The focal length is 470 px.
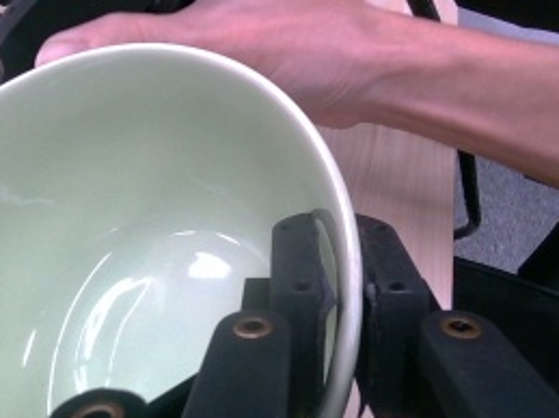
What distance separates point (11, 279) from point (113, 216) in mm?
37

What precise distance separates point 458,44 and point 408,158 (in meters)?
0.112

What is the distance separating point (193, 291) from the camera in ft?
0.530

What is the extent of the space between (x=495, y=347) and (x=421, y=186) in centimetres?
22.5

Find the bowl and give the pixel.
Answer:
(76,246)

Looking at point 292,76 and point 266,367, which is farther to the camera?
point 292,76

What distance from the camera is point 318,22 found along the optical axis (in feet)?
0.549

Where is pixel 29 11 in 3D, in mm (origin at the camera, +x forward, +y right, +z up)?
(146, -77, 61)

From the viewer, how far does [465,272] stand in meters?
0.368

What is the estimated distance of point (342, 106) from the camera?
0.606ft

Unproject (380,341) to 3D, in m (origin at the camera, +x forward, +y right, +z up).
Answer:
(0.075, 0.016, -0.022)

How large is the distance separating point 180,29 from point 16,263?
0.293 feet

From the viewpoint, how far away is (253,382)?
58 mm

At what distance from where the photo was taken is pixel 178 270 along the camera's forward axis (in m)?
0.164

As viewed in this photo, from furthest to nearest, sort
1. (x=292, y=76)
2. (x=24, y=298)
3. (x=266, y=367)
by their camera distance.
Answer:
1. (x=292, y=76)
2. (x=24, y=298)
3. (x=266, y=367)

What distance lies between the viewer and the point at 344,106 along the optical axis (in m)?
0.185

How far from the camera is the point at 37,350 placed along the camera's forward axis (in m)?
0.147

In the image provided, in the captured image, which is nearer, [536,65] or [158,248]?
[158,248]
